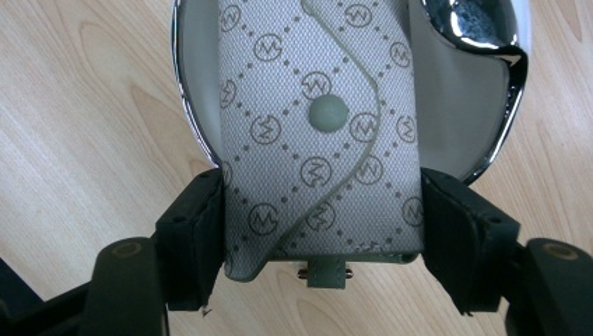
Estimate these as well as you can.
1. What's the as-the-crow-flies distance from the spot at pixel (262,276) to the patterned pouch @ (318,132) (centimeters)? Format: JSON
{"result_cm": 16.1}
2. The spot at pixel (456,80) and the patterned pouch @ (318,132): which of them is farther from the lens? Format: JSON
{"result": "spot at pixel (456,80)"}
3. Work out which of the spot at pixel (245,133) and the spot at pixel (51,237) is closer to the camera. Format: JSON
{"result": "spot at pixel (245,133)"}
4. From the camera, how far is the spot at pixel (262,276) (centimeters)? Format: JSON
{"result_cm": 21.5}
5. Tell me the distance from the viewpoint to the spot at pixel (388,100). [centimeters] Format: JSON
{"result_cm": 8.5}
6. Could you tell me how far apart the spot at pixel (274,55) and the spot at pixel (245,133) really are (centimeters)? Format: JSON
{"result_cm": 2.3}
